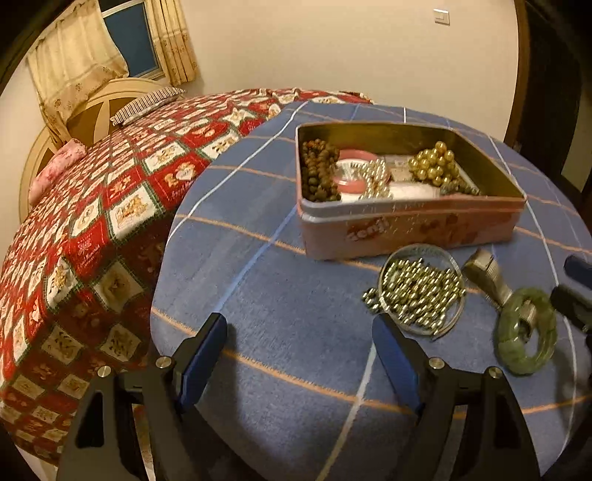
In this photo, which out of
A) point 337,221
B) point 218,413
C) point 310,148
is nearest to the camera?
point 218,413

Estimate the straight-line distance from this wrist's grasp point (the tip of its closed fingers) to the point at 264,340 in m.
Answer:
0.03

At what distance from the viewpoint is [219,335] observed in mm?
106

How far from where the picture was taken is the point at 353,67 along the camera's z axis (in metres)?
1.10

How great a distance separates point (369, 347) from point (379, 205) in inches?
3.18

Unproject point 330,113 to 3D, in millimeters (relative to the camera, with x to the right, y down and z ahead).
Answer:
(55, -246, 338)

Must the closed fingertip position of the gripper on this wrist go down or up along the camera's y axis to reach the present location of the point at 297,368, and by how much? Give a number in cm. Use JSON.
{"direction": "down", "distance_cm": 2.2}

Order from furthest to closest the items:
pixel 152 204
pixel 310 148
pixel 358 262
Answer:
pixel 152 204 → pixel 310 148 → pixel 358 262

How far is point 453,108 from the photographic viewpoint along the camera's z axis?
873 millimetres

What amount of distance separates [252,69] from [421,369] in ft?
8.11

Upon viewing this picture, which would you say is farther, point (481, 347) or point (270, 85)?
point (270, 85)

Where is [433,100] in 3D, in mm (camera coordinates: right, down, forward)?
(797, -911, 931)

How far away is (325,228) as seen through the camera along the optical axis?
0.14 meters

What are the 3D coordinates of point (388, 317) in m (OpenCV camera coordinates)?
(0.046, 0.032, 0.107)

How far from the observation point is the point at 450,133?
0.21m

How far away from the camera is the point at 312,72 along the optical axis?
133.1cm

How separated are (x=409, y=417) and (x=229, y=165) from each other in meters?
0.30

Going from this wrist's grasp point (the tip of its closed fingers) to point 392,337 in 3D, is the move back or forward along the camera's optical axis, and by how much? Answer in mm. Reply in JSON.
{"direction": "back", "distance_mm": 41}

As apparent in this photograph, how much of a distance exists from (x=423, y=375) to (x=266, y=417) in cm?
7.3

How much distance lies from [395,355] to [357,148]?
23.5 centimetres

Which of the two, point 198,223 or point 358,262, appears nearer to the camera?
point 358,262

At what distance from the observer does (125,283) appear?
285mm

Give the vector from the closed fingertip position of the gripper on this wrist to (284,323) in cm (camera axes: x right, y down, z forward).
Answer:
(-0.8, 0.4, -0.7)

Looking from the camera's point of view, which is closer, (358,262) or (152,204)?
(358,262)

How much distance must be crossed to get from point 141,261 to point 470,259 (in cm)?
39.9

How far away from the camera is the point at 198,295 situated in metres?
0.14

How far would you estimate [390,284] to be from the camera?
13.3 cm
